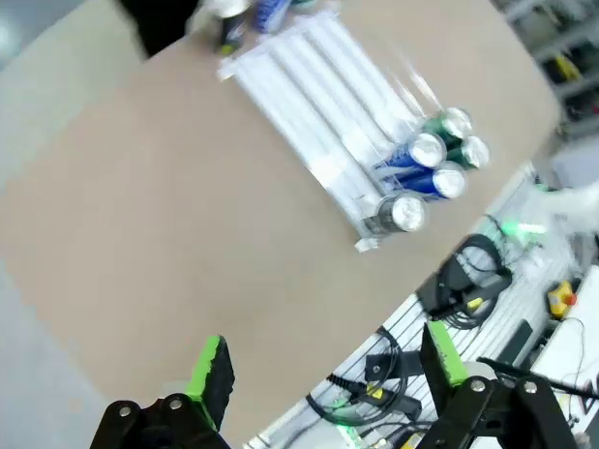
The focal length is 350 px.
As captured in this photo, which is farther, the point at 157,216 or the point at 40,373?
the point at 40,373

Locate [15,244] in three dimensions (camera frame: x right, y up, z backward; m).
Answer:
(-0.469, -0.030, -0.444)

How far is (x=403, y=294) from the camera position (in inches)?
23.23

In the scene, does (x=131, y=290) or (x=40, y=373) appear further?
(x=40, y=373)

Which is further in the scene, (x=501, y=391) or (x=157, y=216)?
(x=157, y=216)

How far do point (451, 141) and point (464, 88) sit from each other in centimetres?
25.8

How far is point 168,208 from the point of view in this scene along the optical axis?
50.6cm

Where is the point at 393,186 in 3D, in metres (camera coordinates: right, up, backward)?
(0.155, 0.063, -0.563)

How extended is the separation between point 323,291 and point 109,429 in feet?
1.60

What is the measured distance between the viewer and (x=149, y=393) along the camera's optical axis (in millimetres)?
486

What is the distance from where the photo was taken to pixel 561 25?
1.94 m

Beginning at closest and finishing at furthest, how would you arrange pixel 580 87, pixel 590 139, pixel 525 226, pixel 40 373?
pixel 525 226
pixel 40 373
pixel 580 87
pixel 590 139

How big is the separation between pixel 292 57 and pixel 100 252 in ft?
1.46

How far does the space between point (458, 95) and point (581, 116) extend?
1.97m

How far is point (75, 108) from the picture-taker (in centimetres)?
123.2

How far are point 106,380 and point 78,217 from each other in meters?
0.27

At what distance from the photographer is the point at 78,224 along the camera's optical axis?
473 mm

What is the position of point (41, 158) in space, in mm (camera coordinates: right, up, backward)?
(-423, 111, -458)

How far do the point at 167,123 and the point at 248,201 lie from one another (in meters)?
0.18

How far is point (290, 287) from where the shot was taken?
54.5 cm

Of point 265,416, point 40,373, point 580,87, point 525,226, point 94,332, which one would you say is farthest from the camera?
point 580,87

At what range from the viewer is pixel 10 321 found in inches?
43.69

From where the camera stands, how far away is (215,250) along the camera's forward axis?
20.50 inches
